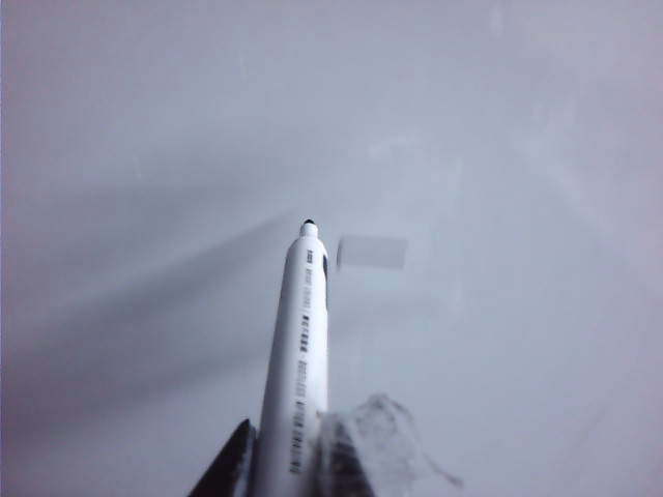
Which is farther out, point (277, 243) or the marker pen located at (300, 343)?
Point (277, 243)
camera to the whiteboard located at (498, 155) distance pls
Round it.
22 centimetres
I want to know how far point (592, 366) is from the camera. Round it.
25 centimetres
